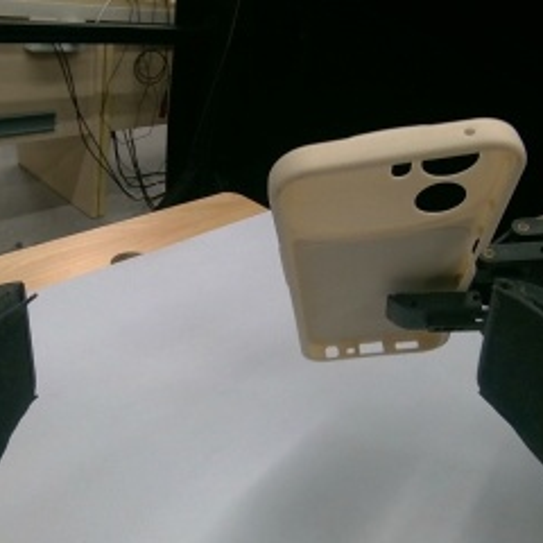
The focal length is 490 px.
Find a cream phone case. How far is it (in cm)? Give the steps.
Position in the image: (392, 197)
Endpoints: (282, 257), (493, 227)
Apparent span = sqrt((493 - 282)**2 + (257 - 227)**2) = 213 px
True span ~ 8.4 cm
Depth = focal length * true span / apparent span = 490 * 8.4 / 213 = 19.3 cm
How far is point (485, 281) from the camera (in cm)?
23.9
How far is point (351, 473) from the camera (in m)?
0.33
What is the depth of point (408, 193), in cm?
18.3
